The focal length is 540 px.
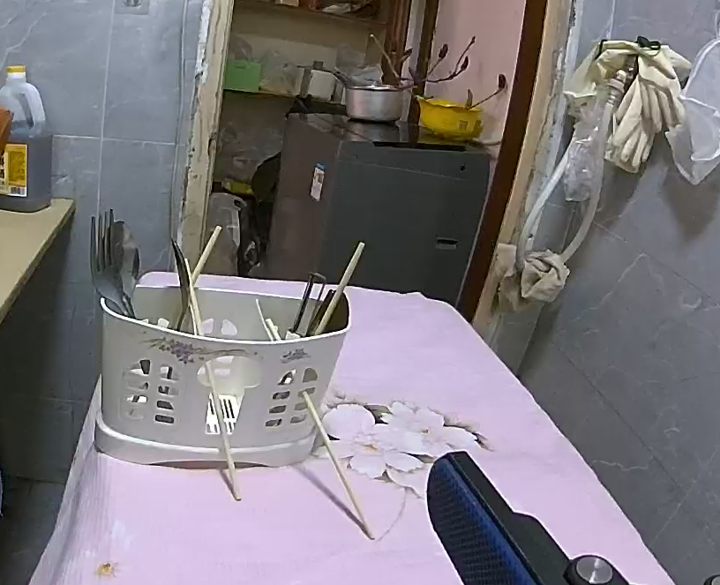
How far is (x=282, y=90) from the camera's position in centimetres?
211.1

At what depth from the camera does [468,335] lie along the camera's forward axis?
769 mm

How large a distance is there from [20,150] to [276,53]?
1.615 metres

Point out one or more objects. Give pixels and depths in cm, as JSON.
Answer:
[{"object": "white slotted utensil holder", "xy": [219, 383], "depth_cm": 37.4}, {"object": "open doorway", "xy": [364, 87], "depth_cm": 167.6}]

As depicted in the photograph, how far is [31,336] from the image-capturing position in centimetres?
96.6

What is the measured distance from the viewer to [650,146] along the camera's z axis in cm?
95.3

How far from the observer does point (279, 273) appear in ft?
6.038

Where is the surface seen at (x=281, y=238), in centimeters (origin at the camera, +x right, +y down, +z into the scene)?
(-25.8, -17.9, 179.8)

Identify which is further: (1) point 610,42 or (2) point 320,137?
(2) point 320,137

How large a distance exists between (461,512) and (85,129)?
0.964 m

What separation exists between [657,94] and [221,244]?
5.000 ft

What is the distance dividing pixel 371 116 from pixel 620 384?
1119mm

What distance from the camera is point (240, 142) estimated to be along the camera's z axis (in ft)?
6.986

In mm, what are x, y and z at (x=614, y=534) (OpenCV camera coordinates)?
(255, 217, 439)

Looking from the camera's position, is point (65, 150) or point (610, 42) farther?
point (610, 42)

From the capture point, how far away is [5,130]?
710mm

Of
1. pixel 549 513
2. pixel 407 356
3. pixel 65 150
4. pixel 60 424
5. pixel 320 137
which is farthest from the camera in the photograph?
pixel 320 137

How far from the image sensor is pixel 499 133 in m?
1.564
